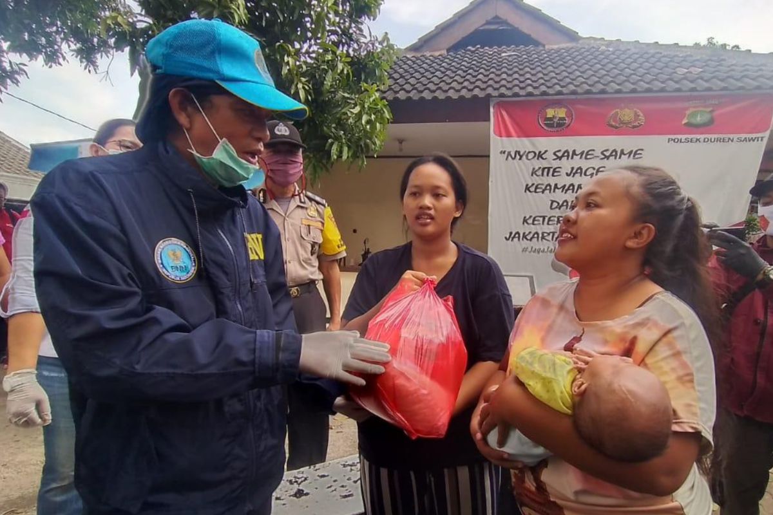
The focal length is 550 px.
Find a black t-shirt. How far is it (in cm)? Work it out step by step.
Location: (476, 334)
Endpoints: (416, 468), (457, 243)
Size in pixels = √((457 − 416)² + (468 − 243)²) = 229 px
True size ≈ 51.3 cm
Distance = focal length × true size ÷ size in pixels = 550 × 51.3 ÷ 229 = 123.2 cm
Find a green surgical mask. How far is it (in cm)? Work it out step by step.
Location: (223, 161)
Endpoints: (190, 95), (243, 181)
Size in pixels = √((243 − 190)² + (181 − 95)²) = 101 px
True size ≈ 17.5 cm
Distance = focal length × true size ÷ size in pixels = 550 × 17.5 ÷ 101 = 95.3 cm
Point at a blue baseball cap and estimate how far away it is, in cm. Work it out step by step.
Location: (221, 62)
Endpoints: (161, 33), (308, 109)
Size in pixels = √((308 − 161)² + (109 − 33)²) = 165 px
True size ≈ 27.3 cm
Distance = focal length × true size ÷ size in pixels = 550 × 27.3 ÷ 165 = 91.0 cm
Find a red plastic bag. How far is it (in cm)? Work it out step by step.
Location: (416, 362)
Endpoints: (413, 438), (428, 280)
Size in pixels = √((428 − 413)² + (438 − 280)²) = 159 px
True size ≈ 29.3 cm
Distance = focal length × true size ÷ size in pixels = 550 × 29.3 ÷ 159 = 101.4 cm
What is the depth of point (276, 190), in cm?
231.8
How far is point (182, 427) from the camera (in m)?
0.869
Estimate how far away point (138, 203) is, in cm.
87.3
